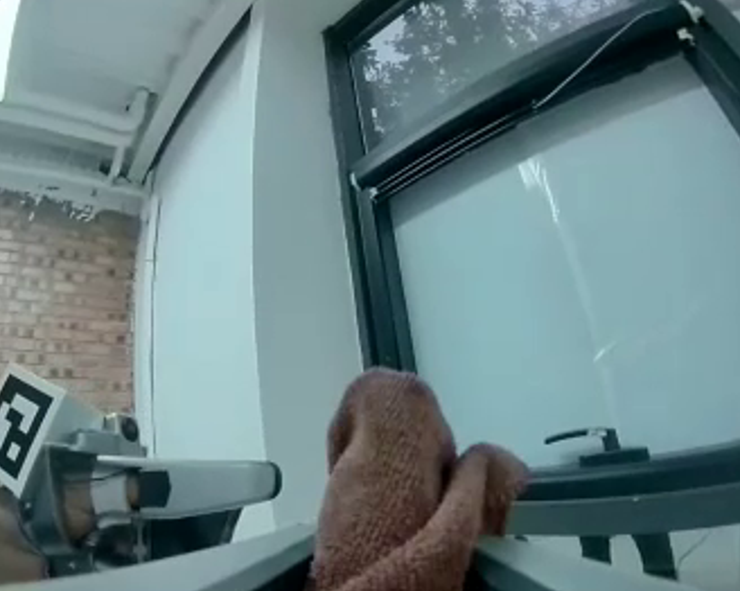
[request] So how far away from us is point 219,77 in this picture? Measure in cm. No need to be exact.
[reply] 137 cm
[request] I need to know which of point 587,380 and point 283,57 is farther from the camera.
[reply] point 283,57
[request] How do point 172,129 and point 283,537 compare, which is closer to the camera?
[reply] point 283,537
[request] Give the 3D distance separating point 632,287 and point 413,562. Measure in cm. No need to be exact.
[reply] 67 cm
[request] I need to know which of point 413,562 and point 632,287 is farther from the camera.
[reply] point 632,287
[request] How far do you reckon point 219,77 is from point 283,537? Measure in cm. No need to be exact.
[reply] 178 cm
